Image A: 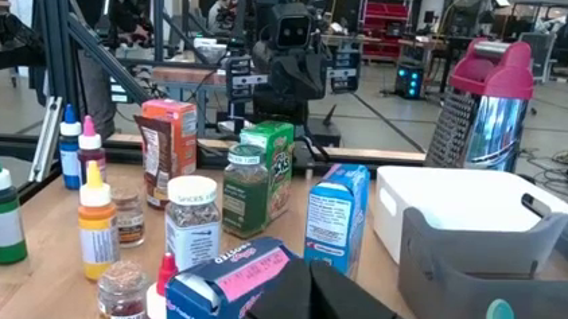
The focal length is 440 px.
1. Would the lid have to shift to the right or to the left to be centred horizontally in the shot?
Right
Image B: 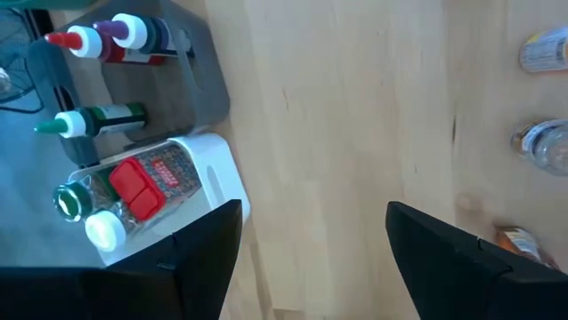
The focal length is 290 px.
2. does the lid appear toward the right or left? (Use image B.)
Left
